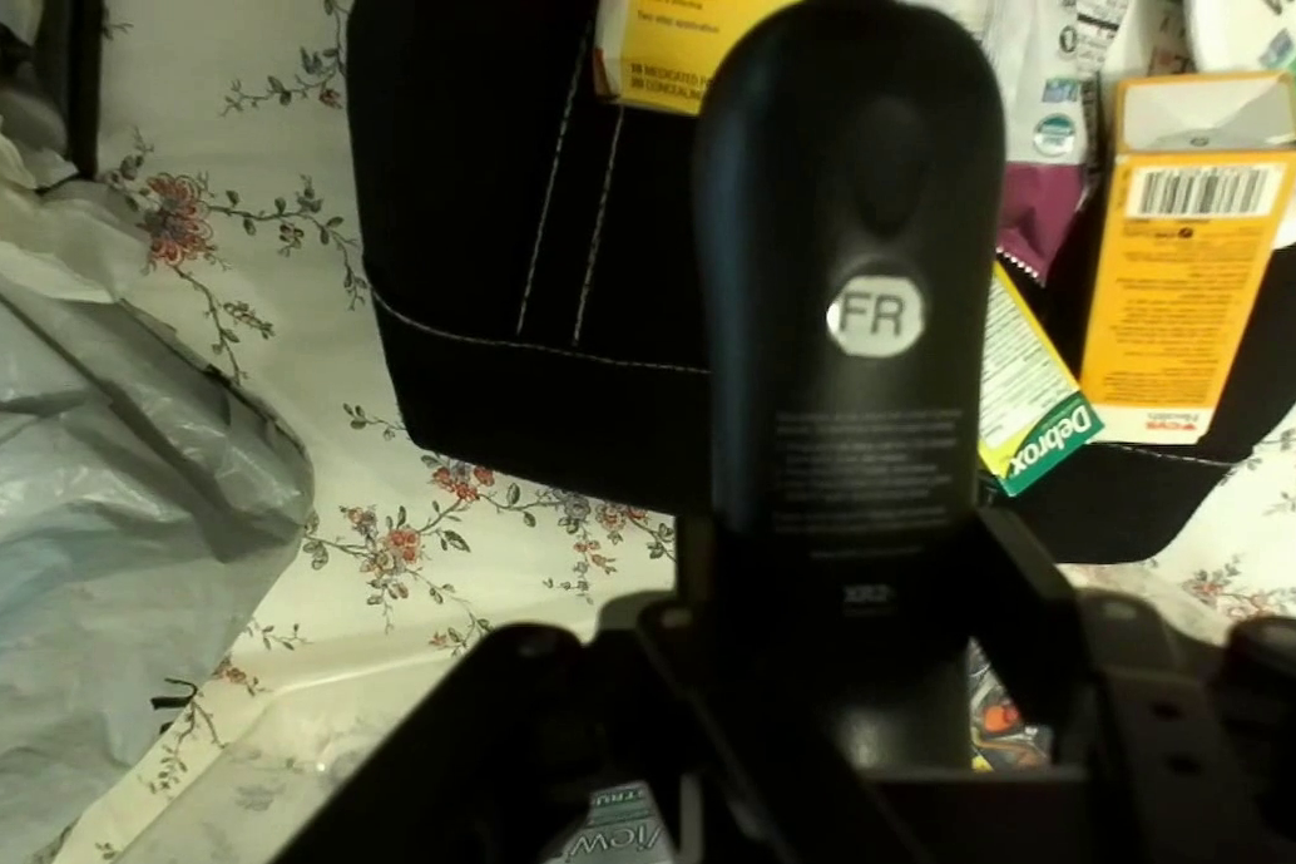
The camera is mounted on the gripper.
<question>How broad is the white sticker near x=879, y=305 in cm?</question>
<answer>1.5 centimetres</answer>
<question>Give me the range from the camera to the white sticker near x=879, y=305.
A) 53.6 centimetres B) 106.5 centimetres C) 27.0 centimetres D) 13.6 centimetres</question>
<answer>D</answer>
